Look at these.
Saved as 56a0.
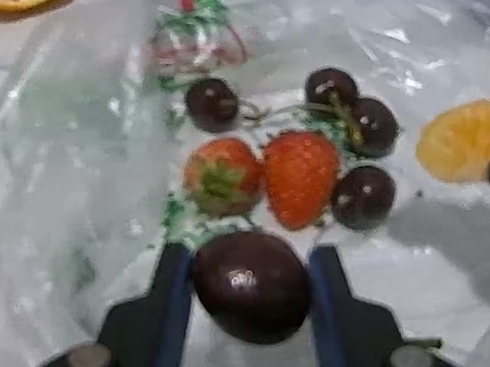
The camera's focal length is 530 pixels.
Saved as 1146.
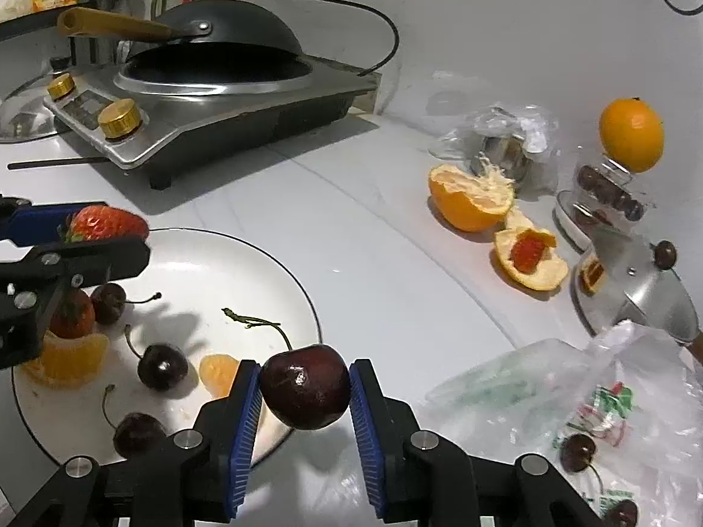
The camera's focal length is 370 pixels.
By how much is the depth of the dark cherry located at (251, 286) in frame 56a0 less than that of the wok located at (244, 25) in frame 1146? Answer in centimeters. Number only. 32.9
